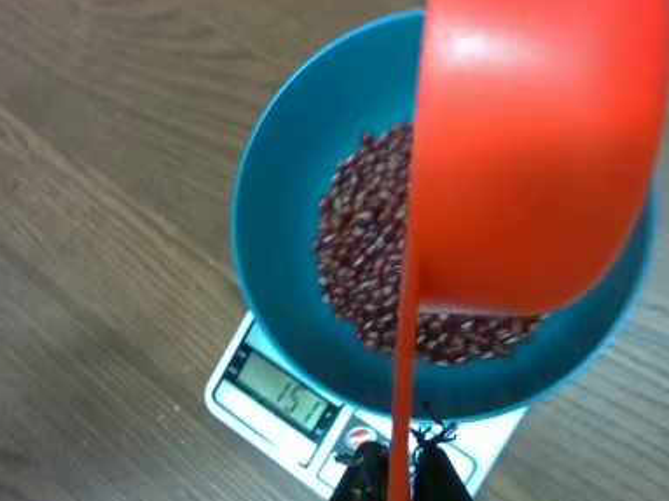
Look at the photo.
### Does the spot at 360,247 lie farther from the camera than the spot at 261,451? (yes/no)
no

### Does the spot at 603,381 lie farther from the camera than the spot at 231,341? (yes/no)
no

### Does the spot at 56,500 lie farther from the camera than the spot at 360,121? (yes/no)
yes

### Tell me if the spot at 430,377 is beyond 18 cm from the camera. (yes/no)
yes

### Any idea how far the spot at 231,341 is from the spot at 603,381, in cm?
20.1 cm

